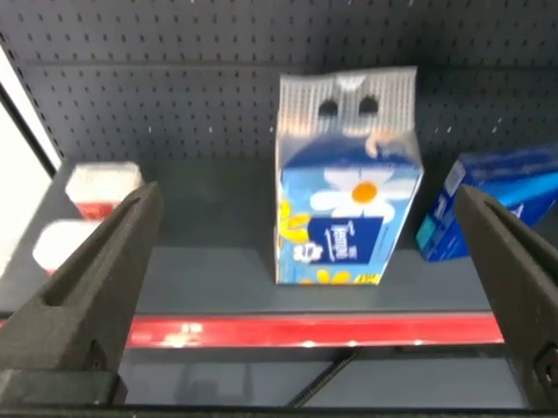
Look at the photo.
The estimated depth of the blue-and-white tissue pack at pixel (349,197) from the camera is fifteen inches.
Relative to the camera, the spot at (266,209) is deeper than the spot at (305,99) by nine inches.
Going straight from the spot at (472,36) to the blue-and-white tissue pack at pixel (349,197) covers thirteen inches.
From where the picture was taken, the spot at (291,165) is about fourteen inches away.
From the camera's viewpoint, the farther of the spot at (316,318) and the spot at (66,340) is the spot at (316,318).
The estimated depth of the spot at (544,57) from the camera is twenty-one inches.
A string stretched from the spot at (266,209) to the spot at (305,99) would measure ten inches.
